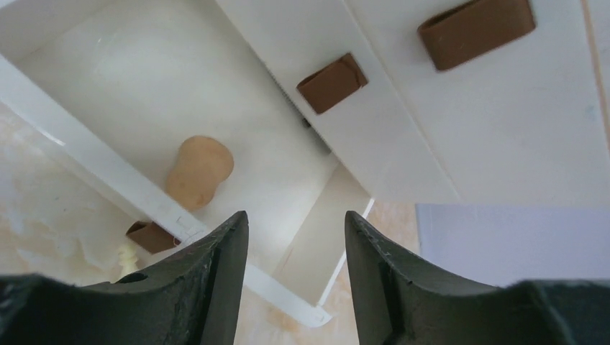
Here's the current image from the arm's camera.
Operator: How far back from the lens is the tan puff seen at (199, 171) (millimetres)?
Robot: Close to 203 mm.
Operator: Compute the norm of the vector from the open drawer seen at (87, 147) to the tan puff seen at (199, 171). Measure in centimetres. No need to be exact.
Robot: It comes to 7 cm.
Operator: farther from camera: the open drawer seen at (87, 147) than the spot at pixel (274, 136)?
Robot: No.
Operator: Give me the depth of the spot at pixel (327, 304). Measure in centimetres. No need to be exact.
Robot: About 34 cm from the camera.
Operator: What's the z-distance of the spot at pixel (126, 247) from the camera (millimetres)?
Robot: Estimated at 194 mm.
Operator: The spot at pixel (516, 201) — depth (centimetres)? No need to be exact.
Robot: It's roughly 18 cm from the lens.
